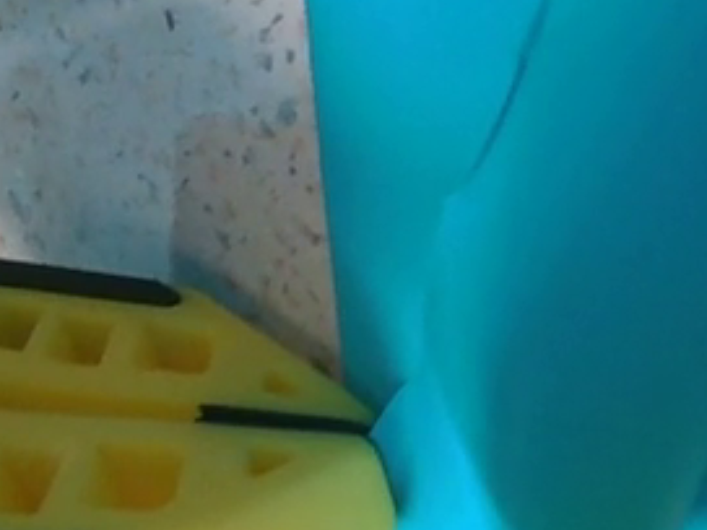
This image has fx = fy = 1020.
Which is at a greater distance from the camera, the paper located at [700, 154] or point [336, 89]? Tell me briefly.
point [336, 89]

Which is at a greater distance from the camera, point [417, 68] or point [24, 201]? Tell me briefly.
point [24, 201]

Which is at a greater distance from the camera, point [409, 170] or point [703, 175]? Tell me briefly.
point [409, 170]

